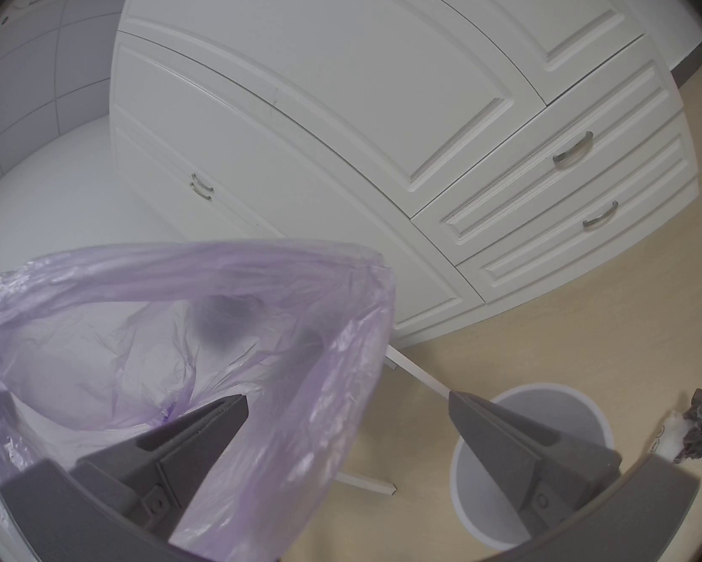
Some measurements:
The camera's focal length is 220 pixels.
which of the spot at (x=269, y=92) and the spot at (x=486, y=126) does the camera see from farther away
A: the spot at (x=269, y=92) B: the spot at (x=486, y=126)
A: the spot at (x=269, y=92)
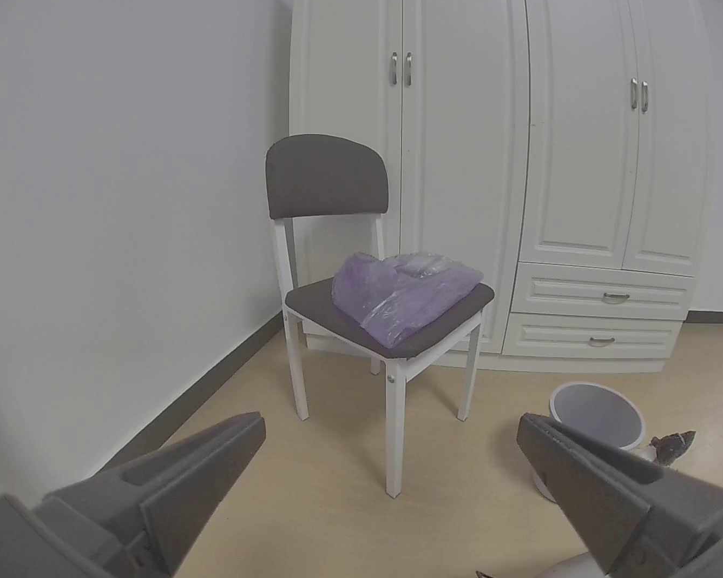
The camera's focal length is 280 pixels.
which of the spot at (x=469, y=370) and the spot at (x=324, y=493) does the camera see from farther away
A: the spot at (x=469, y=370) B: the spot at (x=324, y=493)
A: the spot at (x=469, y=370)
